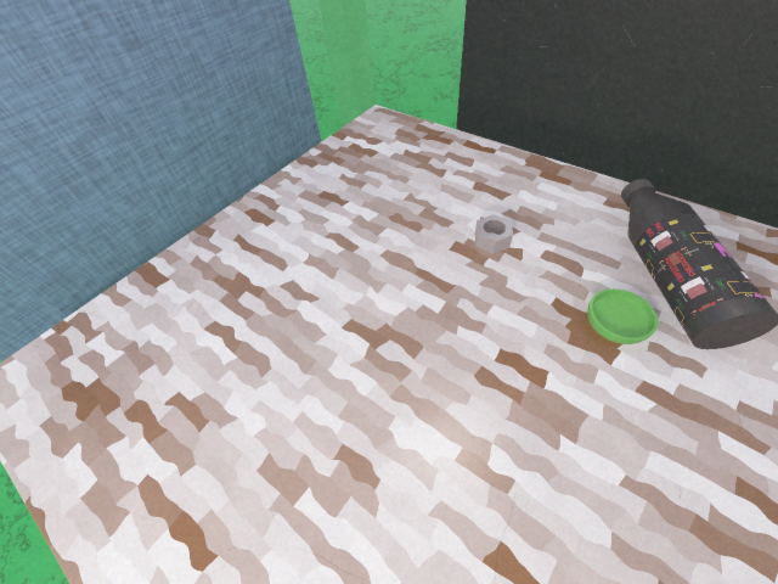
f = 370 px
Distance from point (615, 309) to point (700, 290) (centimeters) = 7
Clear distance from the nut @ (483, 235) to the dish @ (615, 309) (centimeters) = 10
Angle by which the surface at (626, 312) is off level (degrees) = 0
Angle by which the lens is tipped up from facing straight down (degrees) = 38
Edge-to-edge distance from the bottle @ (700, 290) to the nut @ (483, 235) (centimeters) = 12
